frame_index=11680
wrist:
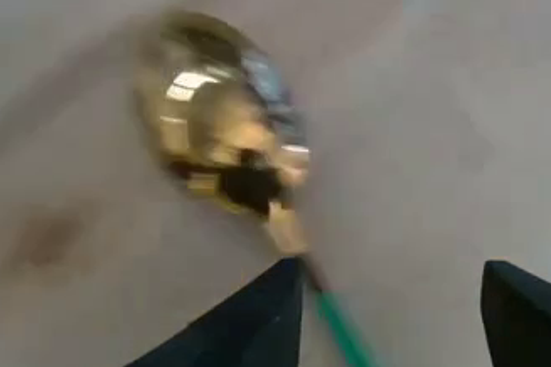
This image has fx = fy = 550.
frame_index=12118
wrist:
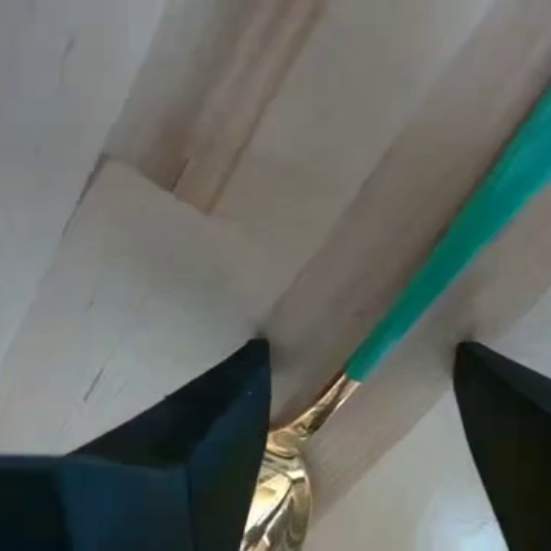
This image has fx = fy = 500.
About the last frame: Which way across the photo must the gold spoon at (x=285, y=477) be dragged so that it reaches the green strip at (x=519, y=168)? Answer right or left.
right

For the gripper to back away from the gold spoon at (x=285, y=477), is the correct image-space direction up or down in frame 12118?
up

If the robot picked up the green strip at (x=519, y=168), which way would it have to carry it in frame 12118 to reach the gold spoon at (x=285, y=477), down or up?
down

